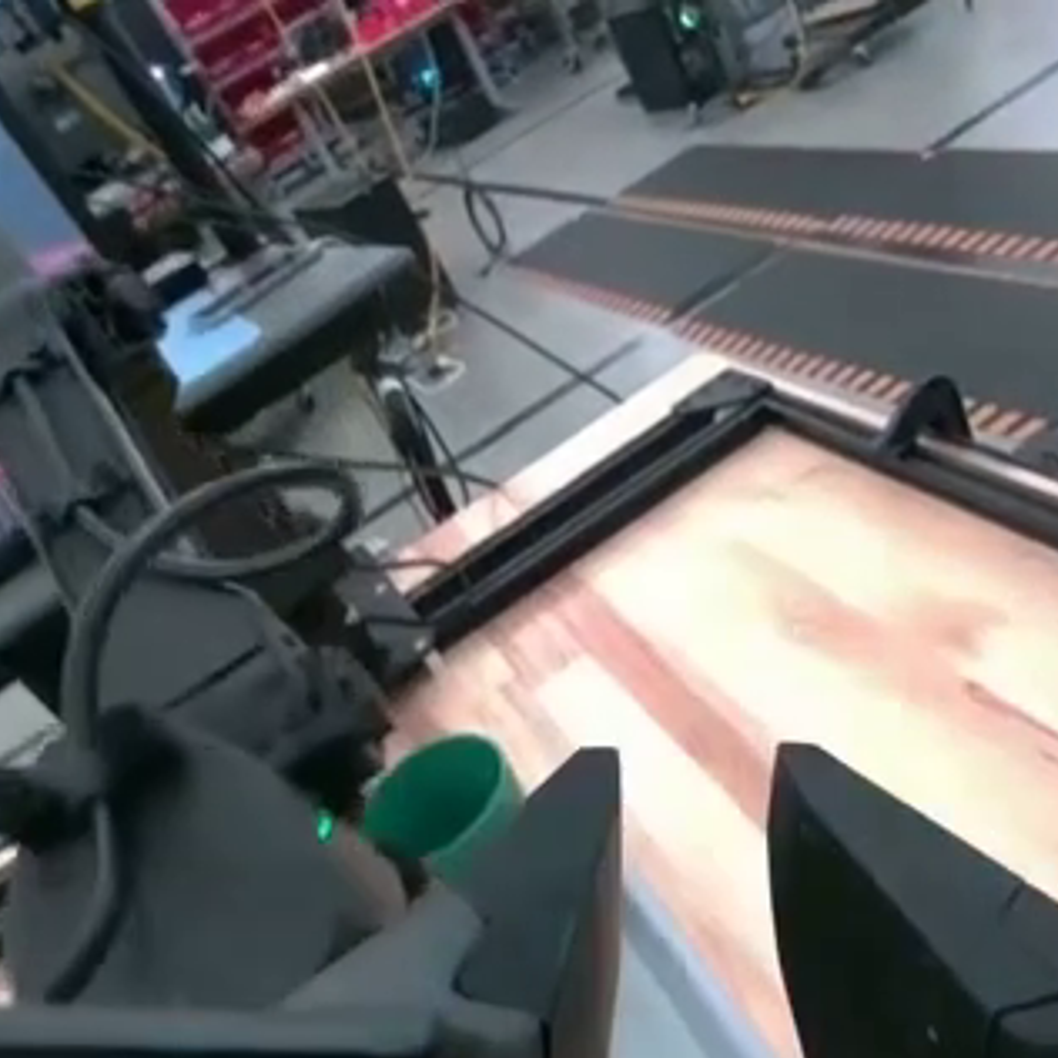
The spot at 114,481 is 12.3 inches above the tabletop.
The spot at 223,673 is 10.7 inches above the tabletop.
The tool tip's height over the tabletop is 12.8 inches.
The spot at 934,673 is 0.0 inches above the tabletop.
